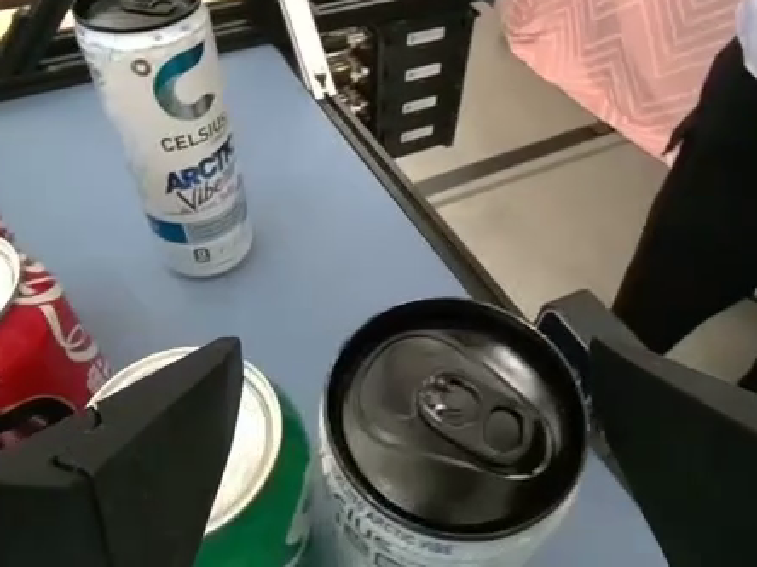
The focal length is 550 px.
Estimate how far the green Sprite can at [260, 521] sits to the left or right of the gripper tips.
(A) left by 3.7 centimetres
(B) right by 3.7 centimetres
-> A
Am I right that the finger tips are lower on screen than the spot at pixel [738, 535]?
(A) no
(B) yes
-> A
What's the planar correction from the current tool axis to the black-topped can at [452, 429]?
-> right by 0.8 centimetres / down by 1.4 centimetres
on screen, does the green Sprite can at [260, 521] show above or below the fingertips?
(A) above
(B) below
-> B
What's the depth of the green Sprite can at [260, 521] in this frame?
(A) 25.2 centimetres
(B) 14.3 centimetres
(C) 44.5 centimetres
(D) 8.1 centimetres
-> B
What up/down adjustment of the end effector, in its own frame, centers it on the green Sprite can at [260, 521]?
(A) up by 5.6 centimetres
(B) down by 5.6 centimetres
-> B
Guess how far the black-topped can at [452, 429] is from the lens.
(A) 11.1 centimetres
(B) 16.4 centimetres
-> A
